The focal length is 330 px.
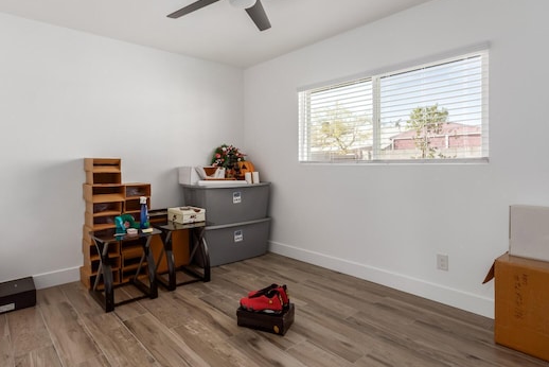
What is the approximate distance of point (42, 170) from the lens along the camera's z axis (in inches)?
116

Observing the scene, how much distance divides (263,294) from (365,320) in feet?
2.48

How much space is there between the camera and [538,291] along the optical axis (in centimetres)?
206

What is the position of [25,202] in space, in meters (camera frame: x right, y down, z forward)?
(-2.23, 0.17, 2.87)

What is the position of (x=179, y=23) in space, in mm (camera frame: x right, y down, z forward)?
(-888, -1490, 3011)

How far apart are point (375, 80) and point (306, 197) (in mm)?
1443

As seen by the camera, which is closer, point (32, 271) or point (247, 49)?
point (32, 271)

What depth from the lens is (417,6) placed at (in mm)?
2832

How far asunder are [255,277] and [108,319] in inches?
55.1

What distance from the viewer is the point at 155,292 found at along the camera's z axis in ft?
9.16

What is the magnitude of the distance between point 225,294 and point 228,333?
2.19ft

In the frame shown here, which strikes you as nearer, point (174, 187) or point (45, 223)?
point (45, 223)

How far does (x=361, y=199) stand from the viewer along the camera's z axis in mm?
3319

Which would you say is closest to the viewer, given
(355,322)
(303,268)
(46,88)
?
(355,322)

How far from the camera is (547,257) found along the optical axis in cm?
219

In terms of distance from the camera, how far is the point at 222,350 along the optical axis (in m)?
2.07

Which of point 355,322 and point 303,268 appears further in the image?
point 303,268

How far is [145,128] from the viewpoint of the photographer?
11.9ft

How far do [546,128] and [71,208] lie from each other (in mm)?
3864

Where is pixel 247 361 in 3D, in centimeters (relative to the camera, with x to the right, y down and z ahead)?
(-16, 102, 198)

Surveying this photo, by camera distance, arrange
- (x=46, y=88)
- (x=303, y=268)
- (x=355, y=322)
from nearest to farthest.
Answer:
(x=355, y=322) → (x=46, y=88) → (x=303, y=268)

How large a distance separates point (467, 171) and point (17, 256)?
150 inches

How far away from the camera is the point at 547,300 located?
2.04 m
